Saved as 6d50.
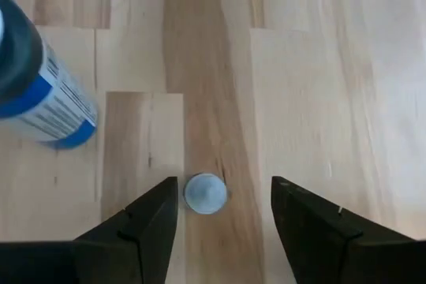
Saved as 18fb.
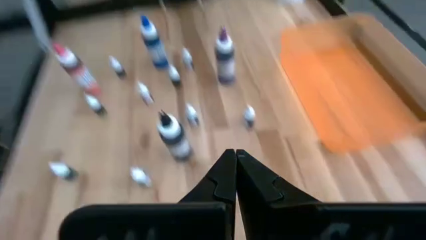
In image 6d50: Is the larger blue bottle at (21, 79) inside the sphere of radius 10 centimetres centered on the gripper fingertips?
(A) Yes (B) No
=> A
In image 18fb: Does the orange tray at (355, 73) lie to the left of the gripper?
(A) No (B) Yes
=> A
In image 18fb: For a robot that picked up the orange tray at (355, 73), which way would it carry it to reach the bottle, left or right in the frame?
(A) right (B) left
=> B
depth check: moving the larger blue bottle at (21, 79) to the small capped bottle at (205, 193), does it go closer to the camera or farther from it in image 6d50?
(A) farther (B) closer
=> A
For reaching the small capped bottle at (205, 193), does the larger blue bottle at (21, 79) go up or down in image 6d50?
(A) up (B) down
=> B
